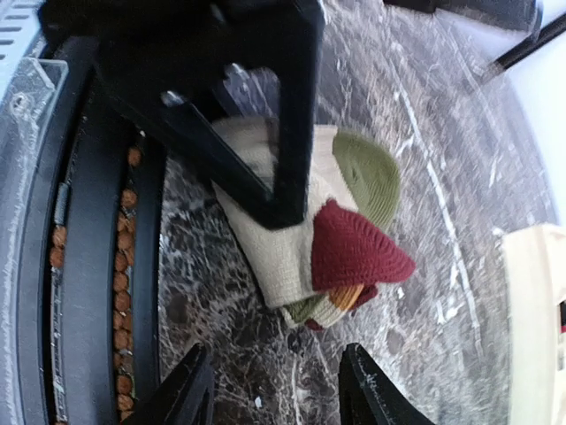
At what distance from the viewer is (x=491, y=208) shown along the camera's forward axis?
0.262 m

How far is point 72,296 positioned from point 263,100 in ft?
0.454

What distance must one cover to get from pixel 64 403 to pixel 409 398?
0.606 feet

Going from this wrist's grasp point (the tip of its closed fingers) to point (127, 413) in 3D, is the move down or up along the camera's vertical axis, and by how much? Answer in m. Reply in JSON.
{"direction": "down", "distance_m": 0.029}

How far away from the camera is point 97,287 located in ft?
0.340

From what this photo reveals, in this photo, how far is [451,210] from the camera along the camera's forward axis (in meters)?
0.220

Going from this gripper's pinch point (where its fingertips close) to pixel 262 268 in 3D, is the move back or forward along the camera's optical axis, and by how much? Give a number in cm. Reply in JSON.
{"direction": "forward", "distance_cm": 2.3}

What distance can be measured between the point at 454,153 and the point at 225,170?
24.3 centimetres

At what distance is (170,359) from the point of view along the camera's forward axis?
108 millimetres

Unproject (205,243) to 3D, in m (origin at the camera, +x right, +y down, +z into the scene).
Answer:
(-0.030, 0.013, 0.129)

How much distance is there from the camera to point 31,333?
0.277 feet

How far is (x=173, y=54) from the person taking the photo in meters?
0.068

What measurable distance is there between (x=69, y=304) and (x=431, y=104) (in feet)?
1.047

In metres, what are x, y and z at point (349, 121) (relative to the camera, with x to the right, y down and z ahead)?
(0.050, -0.061, 0.193)

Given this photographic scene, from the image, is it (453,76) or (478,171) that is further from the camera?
(453,76)

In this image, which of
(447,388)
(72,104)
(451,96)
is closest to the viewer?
(72,104)

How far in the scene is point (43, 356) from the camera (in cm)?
8.5

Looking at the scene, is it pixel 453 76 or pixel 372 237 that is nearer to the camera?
pixel 372 237

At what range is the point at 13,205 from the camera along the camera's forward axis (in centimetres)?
9.2

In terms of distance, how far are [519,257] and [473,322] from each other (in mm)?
102

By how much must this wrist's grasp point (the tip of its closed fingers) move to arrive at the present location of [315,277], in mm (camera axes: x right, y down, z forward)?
(14, -29, 10)

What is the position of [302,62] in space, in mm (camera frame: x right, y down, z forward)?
(7, -37, 69)

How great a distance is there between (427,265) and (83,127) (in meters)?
0.219

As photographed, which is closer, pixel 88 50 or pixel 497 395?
pixel 88 50

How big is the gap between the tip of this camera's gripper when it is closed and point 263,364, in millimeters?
34

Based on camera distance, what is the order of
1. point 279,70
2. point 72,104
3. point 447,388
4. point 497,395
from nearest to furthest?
1. point 279,70
2. point 72,104
3. point 447,388
4. point 497,395

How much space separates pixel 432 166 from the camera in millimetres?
225
